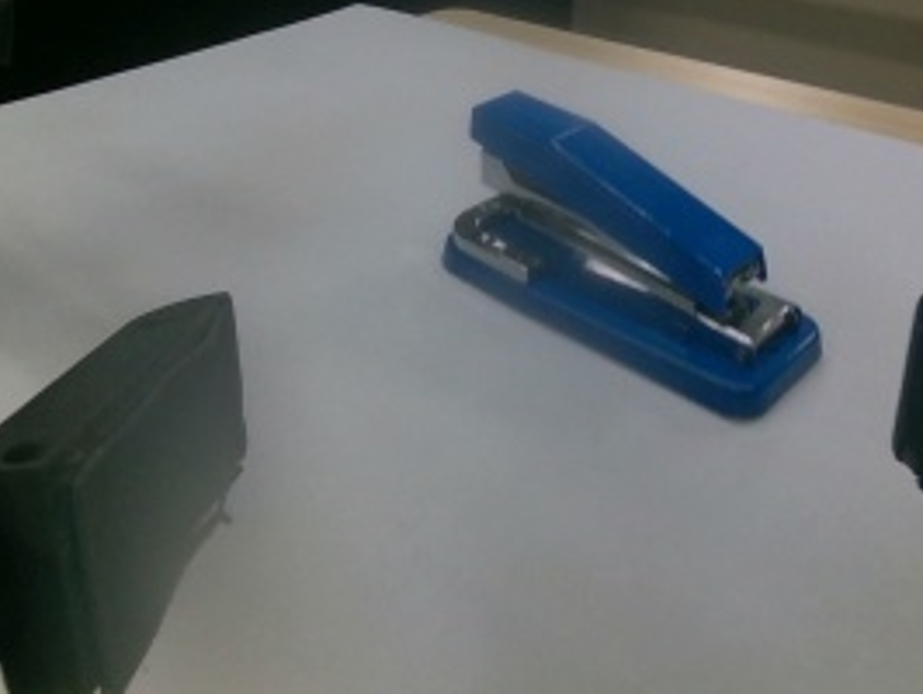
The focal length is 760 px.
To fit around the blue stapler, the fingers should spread 5.7cm.
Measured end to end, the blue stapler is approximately 12.9cm.
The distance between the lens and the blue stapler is 24.9cm.
